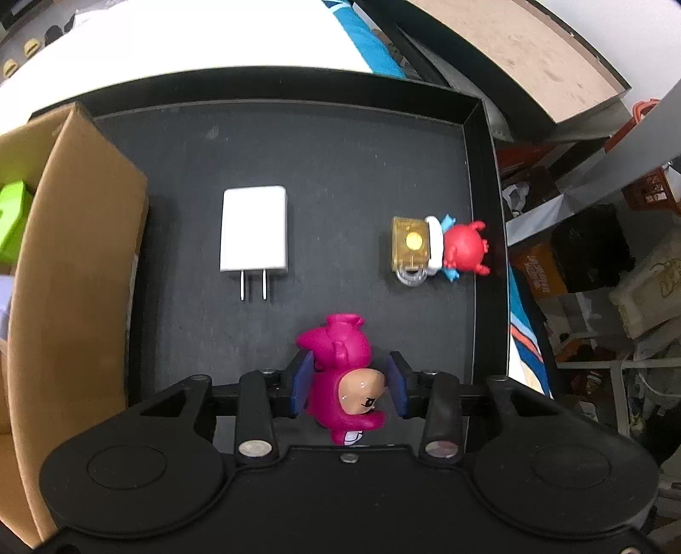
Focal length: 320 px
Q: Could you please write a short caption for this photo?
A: Gripper above small items in a tray
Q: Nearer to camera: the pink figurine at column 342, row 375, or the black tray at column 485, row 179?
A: the pink figurine
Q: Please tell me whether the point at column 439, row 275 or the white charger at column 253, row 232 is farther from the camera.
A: the point at column 439, row 275
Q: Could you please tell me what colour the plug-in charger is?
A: White
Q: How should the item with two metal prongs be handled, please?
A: Grip it gently by its plastic body and avoid bending the prongs.
